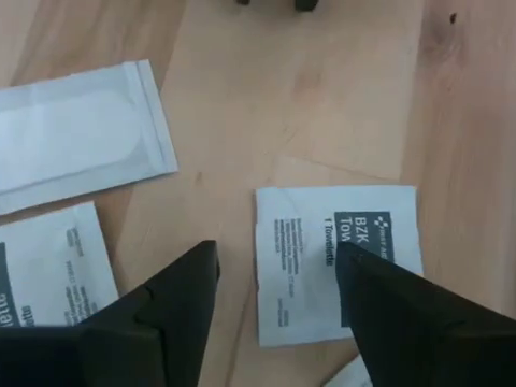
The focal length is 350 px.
Q1. After a pan to centre the long strip packet seen at (17, 140) that goes twice as far as needed, on which side of centre does the long strip packet seen at (17, 140) end up, right or left?
A1. right

Q2. Suppose the photo fades out column by column, beginning on the right. Is the long strip packet seen at (17, 140) gone before the middle of the picture?
A2. no

